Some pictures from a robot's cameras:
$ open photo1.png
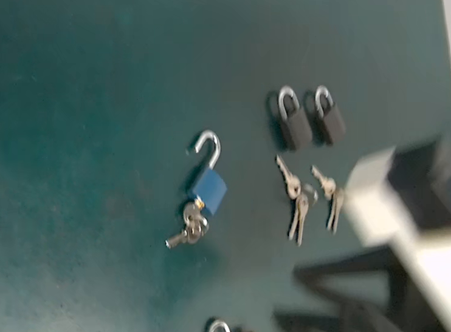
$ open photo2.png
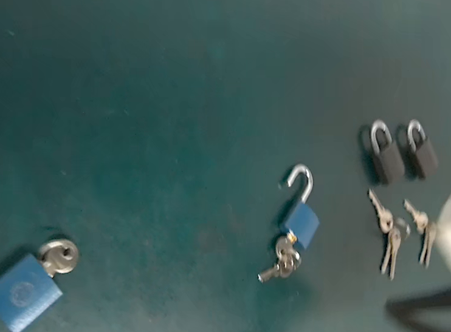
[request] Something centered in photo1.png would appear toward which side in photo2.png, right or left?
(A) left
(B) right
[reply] (B) right
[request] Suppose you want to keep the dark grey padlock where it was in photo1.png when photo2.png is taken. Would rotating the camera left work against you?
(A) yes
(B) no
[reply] (A) yes
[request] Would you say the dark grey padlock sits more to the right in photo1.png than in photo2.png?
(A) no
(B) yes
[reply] (A) no
